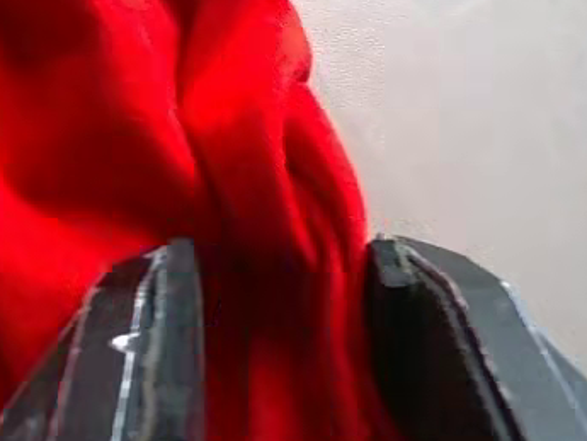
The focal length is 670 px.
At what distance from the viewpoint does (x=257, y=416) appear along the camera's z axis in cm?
9.6

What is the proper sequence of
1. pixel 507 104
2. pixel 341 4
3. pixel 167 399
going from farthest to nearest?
pixel 507 104
pixel 341 4
pixel 167 399

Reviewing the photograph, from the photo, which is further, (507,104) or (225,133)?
(507,104)

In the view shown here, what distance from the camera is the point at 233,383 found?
97mm

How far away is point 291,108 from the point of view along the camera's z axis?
98 millimetres

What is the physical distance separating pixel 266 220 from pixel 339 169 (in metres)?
0.014

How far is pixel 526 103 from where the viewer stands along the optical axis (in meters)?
0.162

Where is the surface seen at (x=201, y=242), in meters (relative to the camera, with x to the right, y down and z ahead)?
(-0.013, 0.003, 0.096)

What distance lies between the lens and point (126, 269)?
0.271 ft

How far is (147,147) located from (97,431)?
4.2 cm

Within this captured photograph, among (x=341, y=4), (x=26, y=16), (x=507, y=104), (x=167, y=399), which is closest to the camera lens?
(x=167, y=399)

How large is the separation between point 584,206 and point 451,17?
5.8 centimetres

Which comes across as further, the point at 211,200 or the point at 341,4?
the point at 341,4

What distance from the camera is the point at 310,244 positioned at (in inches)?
3.78

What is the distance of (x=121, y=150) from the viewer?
0.090m

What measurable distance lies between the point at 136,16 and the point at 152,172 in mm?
23

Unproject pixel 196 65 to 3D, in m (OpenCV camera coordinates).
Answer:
(-0.015, -0.023, 0.099)

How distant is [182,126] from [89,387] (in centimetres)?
4.2

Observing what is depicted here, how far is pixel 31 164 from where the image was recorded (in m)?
0.089

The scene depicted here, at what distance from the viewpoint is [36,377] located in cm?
6.7

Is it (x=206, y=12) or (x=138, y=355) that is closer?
(x=138, y=355)

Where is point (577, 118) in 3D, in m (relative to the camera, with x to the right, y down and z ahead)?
(0.069, -0.025, 0.171)
